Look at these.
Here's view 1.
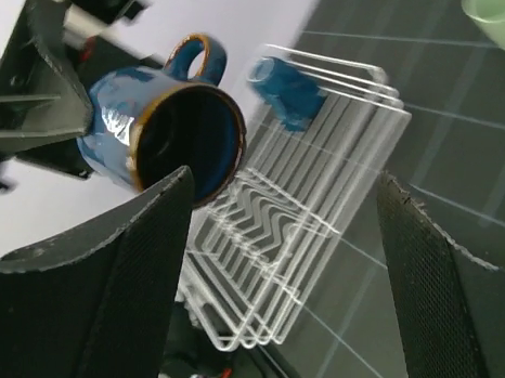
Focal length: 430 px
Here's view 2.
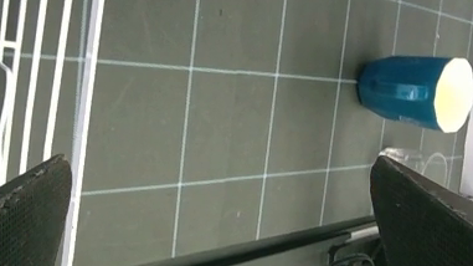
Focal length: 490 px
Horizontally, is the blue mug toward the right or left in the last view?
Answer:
right
